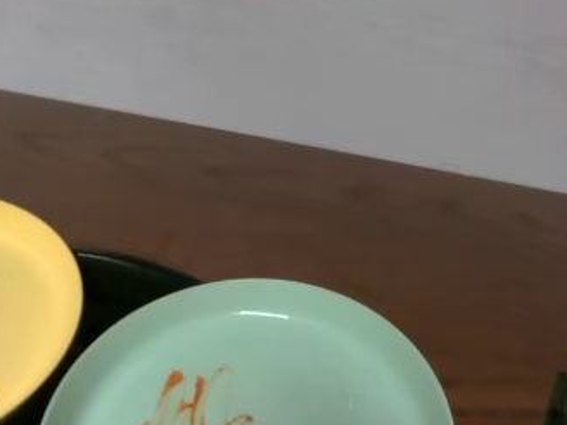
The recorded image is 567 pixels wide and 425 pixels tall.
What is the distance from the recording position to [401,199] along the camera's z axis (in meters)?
0.562

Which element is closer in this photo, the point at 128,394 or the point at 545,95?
the point at 128,394

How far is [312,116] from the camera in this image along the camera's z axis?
605 millimetres

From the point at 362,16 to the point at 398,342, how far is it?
365 mm

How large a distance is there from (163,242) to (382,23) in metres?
0.306

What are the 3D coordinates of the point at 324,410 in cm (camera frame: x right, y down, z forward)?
(2.0, 10.0, 28.4)

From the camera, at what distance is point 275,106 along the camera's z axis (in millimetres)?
603

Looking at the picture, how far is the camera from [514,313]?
42.3 centimetres

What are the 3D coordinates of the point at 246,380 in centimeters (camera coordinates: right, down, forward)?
(-2.0, 8.9, 29.6)

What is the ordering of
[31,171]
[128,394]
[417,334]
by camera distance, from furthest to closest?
1. [31,171]
2. [417,334]
3. [128,394]

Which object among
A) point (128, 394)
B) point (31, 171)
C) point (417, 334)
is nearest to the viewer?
point (128, 394)

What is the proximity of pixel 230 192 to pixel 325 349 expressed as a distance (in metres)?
0.241

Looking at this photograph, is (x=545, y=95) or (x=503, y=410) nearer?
(x=503, y=410)

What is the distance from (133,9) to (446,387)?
1.506ft

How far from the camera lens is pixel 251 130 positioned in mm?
619

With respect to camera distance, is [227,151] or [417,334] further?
[227,151]

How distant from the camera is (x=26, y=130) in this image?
0.562 m

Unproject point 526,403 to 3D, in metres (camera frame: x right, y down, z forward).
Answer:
(0.147, 0.116, 0.345)

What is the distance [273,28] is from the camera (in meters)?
0.561

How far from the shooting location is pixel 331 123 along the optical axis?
609 mm

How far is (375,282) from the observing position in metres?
0.430

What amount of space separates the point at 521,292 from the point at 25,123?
1.647ft

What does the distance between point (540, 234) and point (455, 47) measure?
19.8 centimetres
